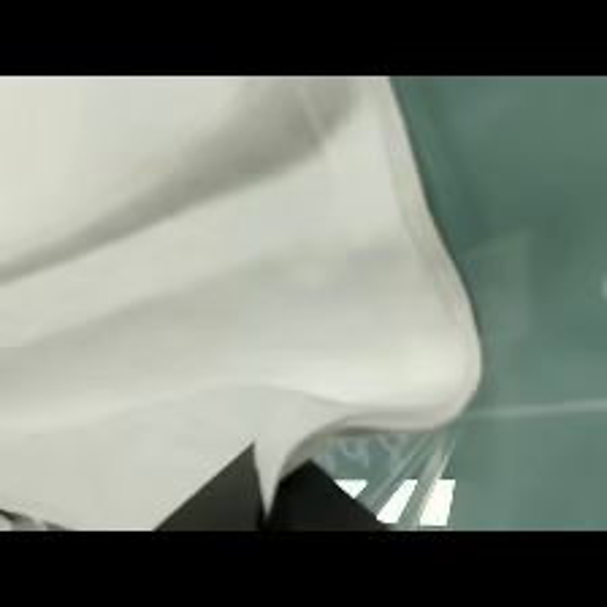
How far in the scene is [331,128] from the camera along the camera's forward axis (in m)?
0.18

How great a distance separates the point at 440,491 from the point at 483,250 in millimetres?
90

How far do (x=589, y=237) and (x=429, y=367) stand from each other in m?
0.06

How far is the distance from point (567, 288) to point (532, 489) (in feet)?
0.22

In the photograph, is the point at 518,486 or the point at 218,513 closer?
the point at 218,513

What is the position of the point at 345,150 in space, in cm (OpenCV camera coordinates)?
(2.4, -5.5, 18.3)

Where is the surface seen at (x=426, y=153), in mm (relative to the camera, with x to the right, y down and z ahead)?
(44, -50, 168)

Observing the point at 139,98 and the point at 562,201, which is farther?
the point at 139,98

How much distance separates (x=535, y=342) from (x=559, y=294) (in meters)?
0.02

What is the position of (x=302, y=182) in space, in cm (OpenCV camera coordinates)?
(1.2, -4.9, 19.6)

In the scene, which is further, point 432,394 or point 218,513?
point 432,394

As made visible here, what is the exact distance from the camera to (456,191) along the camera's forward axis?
168 millimetres

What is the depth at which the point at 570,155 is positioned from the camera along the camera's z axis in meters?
0.15

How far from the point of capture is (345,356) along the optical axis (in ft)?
0.72

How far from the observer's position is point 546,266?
162mm

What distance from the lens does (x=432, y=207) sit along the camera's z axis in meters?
0.17

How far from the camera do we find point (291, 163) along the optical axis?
0.19 meters

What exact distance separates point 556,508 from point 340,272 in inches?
3.89

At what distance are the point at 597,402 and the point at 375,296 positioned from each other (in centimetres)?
7.0

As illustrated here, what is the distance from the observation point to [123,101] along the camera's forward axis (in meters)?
0.22

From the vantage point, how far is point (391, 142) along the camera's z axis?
0.569 ft
